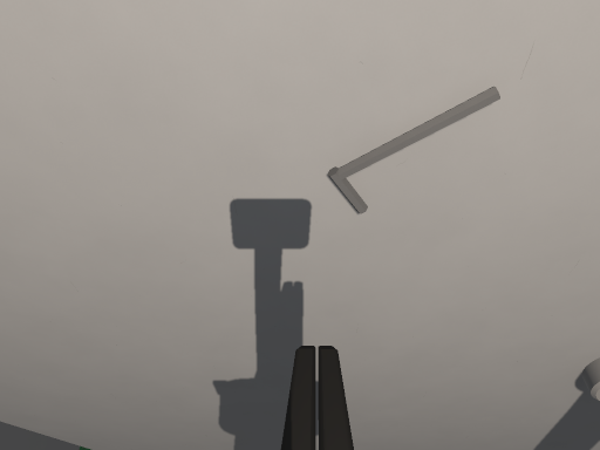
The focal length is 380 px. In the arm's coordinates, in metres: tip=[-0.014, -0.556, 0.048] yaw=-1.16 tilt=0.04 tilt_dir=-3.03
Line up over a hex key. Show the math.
Hex key: at (404, 142)
Where the gripper would land: (318, 145)
Gap right in the image ≈ 0.042 m
Gap up in the image ≈ 0.004 m
Image right, in the arm's axes = (cos(yaw), sin(yaw)) = (cos(-1.16), sin(-1.16)) = (0.399, -0.917)
Image up, in the arm's axes = (-sin(yaw), cos(yaw)) = (0.917, 0.399)
Move = gap right × image right + gap up × image up = 0.042 × (0.399, -0.917) + 0.004 × (0.917, 0.399) = (0.020, -0.037) m
Goal = tip + move = (-0.014, -0.556) + (0.020, -0.037) = (0.006, -0.593) m
Length of the move = √(0.020² + (-0.037)²) = 0.042 m
Lined up already (within 0.02 m)? 0.042 ≥ 0.02, so no
